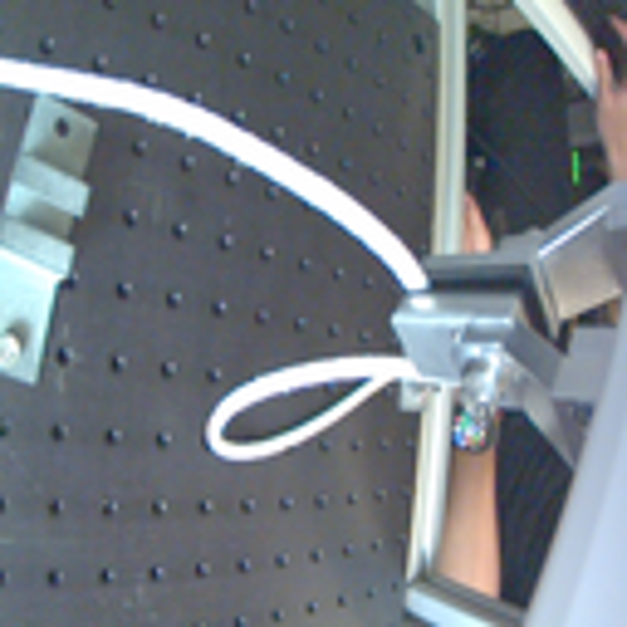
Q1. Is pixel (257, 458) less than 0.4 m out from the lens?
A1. yes

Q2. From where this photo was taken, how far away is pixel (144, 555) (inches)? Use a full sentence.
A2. In camera coordinates, pixel (144, 555) has a depth of 9.0 in.

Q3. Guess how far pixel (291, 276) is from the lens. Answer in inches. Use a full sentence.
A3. Pixel (291, 276) lies at roughly 11.1 in from the camera.

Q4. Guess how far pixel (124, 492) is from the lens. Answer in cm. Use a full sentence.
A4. From the viewpoint of this photo, pixel (124, 492) is 22.3 cm away.

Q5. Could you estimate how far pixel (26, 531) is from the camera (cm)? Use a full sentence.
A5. Pixel (26, 531) sits 19.4 cm from the camera.

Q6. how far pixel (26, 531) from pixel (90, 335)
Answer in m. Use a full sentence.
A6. The actual distance between pixel (26, 531) and pixel (90, 335) is close to 0.071 m.

